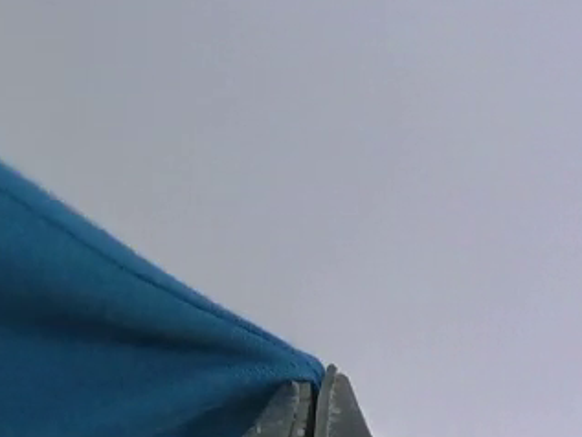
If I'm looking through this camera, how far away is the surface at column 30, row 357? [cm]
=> roughly 19.7 centimetres
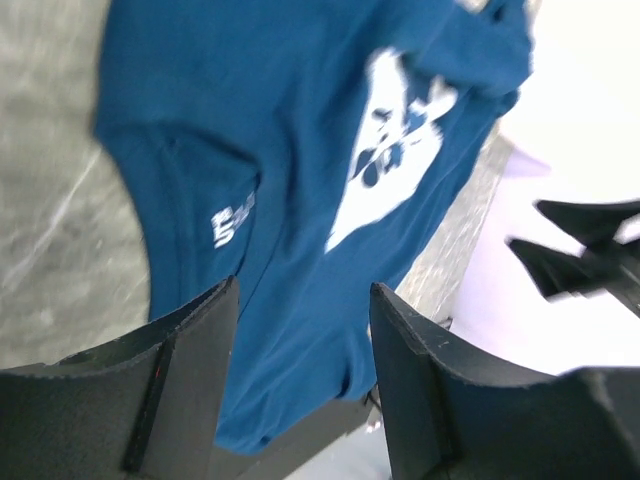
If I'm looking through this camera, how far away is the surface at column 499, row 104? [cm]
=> roughly 46.0 centimetres
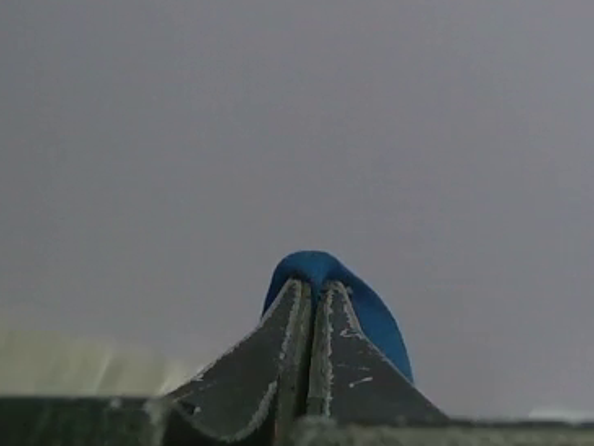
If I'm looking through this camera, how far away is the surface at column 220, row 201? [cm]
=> roughly 61.4 centimetres
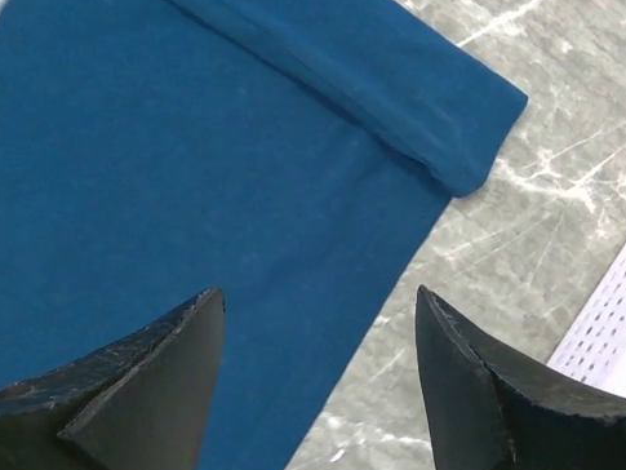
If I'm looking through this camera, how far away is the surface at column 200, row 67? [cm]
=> roughly 28.8 centimetres
